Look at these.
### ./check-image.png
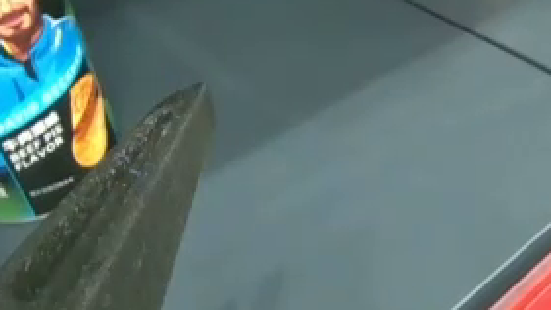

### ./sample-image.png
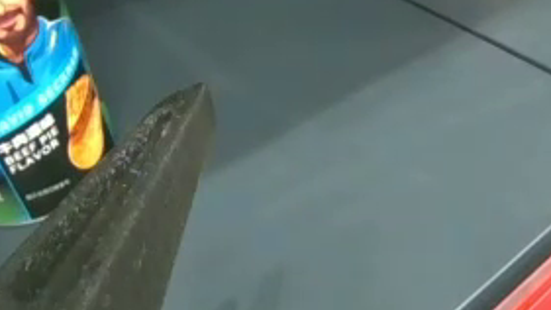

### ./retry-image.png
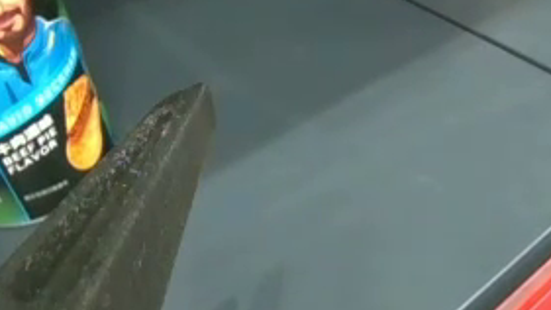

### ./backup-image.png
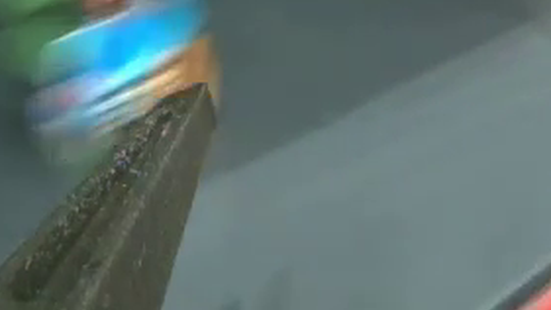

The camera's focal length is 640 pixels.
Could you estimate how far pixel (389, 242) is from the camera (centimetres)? 22.2 centimetres
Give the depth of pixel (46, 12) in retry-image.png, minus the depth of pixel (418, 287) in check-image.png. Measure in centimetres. 3.4 centimetres
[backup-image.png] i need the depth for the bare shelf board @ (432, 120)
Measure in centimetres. 26.9 centimetres
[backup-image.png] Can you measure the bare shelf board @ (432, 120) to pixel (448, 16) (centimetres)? 9.3 centimetres
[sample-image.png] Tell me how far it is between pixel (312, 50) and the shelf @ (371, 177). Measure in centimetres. 10.0 centimetres
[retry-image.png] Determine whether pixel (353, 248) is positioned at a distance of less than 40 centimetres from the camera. Yes
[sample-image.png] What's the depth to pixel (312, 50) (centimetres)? 32.5 centimetres
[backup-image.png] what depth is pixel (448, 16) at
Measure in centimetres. 33.5 centimetres
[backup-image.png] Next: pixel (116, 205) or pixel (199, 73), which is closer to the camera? Pixel (116, 205)
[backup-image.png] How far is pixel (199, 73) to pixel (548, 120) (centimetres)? 15.1 centimetres
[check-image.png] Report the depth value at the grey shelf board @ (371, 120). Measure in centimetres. 27.7 centimetres
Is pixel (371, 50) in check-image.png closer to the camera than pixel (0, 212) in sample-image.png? No
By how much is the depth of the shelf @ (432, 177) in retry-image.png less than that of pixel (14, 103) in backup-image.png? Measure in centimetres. 6.7 centimetres
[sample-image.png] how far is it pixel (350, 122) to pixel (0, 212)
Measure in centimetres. 13.8 centimetres
